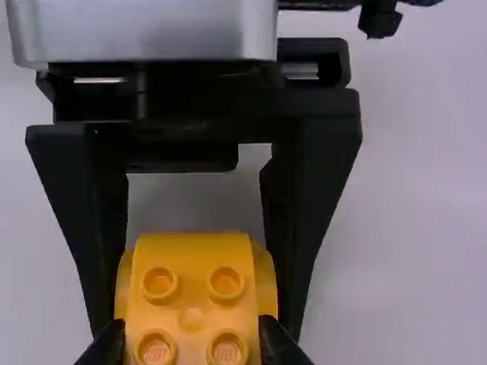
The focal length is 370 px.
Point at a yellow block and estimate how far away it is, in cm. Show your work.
Pixel: (194, 292)
Edges: (126, 329), (257, 329)
Size in the image = 257 − 126 = 131 px
Physical size ≈ 3.1 cm
Distance = focal length × physical size ÷ size in the image = 370 × 3.1 ÷ 131 = 8.8 cm
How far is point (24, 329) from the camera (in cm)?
15.0
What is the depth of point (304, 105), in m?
0.105
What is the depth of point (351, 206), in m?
0.177
